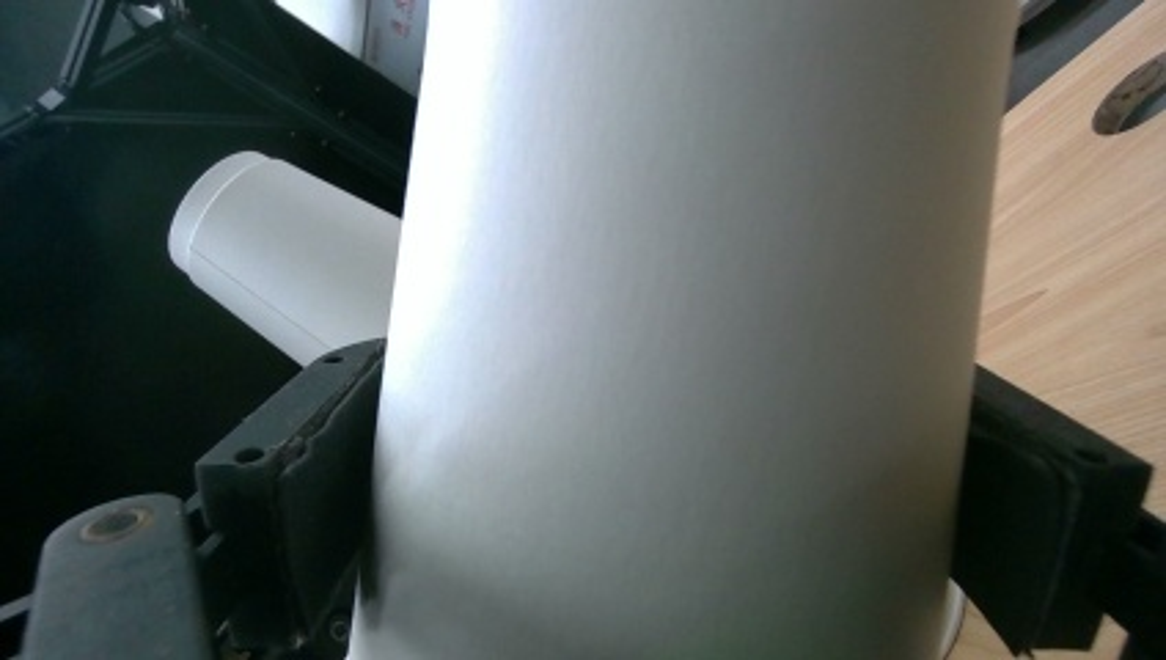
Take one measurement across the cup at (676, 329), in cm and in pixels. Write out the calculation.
Physical size ~ 6.7 cm
Opposite edges: (394, 296), (973, 364)
Apparent size = sqrt((973 - 394)**2 + (364 - 296)**2) = 583 px
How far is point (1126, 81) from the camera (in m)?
0.320
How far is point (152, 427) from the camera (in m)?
1.656
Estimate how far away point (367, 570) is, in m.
0.074
